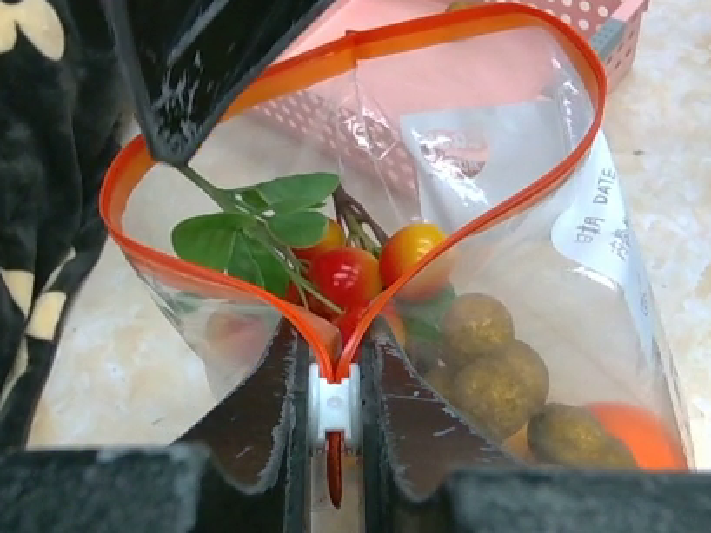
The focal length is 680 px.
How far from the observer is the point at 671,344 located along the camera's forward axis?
1.258ft

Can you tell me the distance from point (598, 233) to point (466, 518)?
0.173 meters

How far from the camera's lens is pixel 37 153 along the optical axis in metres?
0.478

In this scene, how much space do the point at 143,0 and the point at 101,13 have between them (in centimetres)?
8.5

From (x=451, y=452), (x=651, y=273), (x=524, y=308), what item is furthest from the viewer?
(x=651, y=273)

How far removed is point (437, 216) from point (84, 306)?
13.50 inches

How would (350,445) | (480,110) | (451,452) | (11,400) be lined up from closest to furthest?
(451,452) < (350,445) < (480,110) < (11,400)

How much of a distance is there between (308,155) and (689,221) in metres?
0.280

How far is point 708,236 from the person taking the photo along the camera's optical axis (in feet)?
1.364

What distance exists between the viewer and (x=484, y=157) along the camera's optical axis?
0.242 m

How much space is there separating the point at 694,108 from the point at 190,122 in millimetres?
405

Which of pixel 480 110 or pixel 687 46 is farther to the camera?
pixel 687 46

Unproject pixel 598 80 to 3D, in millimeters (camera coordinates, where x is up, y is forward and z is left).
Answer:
(58, 213, -76)

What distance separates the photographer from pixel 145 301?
48.6 centimetres

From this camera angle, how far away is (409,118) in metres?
0.257

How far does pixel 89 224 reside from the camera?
52.6 centimetres

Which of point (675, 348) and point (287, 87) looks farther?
point (675, 348)

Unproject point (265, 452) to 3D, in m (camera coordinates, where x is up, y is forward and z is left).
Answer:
(-0.021, 0.079, 0.010)

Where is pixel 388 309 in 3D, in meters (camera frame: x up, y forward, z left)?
(-0.009, 0.143, -0.007)

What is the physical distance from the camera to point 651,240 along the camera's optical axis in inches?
16.64

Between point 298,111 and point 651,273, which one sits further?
point 651,273

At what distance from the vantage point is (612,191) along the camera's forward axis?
0.200 m

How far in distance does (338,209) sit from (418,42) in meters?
0.068
